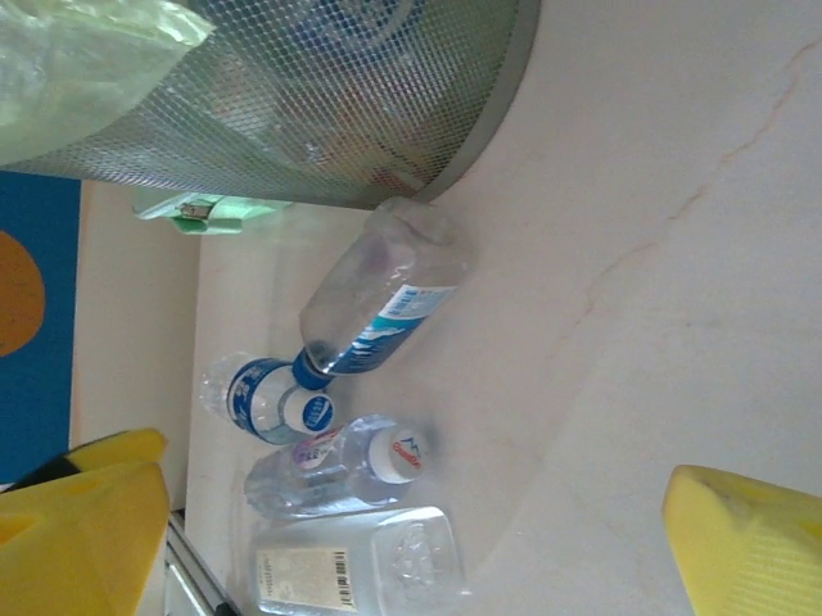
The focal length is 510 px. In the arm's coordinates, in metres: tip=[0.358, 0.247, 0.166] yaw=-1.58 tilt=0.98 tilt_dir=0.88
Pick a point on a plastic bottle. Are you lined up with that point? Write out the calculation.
Plastic bottle: pixel (252, 392)
Going straight down, the gripper lands at: (712, 418)
Error right in the picture ≈ -0.288 m
Error up in the picture ≈ -0.005 m, ignoring height (the point only appears above the landing spot because of the viewpoint)
Picture right, in the arm's axes = (cos(yaw), sin(yaw)) = (cos(-1.58), sin(-1.58)) = (-0.009, -1.000)
Picture up, in the arm's axes = (-sin(yaw), cos(yaw)) = (1.000, -0.009)
Move = error right × picture right + error up × picture up = -0.288 × (-0.009, -1.000) + (-0.005) × (1.000, -0.009) = (-0.002, 0.288) m
Goal = tip + move = (0.358, 0.247) + (-0.002, 0.288) = (0.356, 0.535) m
Length of the move = √((-0.002)² + 0.288²) = 0.288 m
Lined up (within 0.02 m)? 0.288 ≥ 0.02, so no
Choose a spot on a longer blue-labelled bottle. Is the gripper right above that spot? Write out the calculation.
Longer blue-labelled bottle: pixel (406, 262)
Going straight down, the gripper lands at: (712, 418)
Error right in the picture ≈ -0.126 m
Error up in the picture ≈ 0.072 m
Picture right, in the arm's axes = (cos(yaw), sin(yaw)) = (cos(-1.58), sin(-1.58)) = (-0.009, -1.000)
Picture up, in the arm's axes = (-sin(yaw), cos(yaw)) = (1.000, -0.009)
Move = error right × picture right + error up × picture up = -0.126 × (-0.009, -1.000) + 0.072 × (1.000, -0.009) = (0.073, 0.125) m
Goal = tip + move = (0.358, 0.247) + (0.073, 0.125) = (0.431, 0.372) m
Length of the move = √(0.073² + 0.125²) = 0.145 m
Lined up (within 0.02 m)? 0.145 ≥ 0.02, so no
